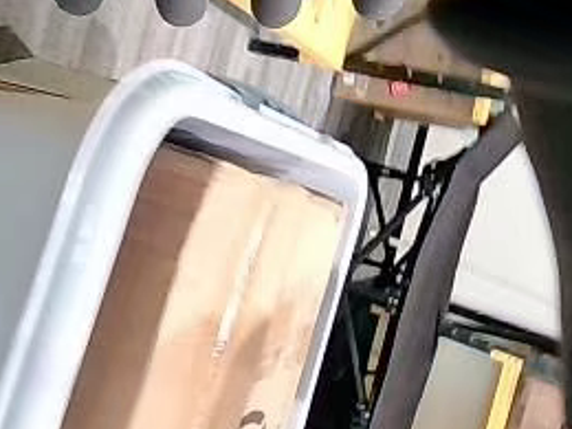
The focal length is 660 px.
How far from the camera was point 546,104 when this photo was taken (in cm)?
7.4

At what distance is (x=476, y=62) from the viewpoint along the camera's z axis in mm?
75

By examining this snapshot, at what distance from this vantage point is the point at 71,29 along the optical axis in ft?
2.770

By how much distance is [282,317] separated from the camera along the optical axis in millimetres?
489
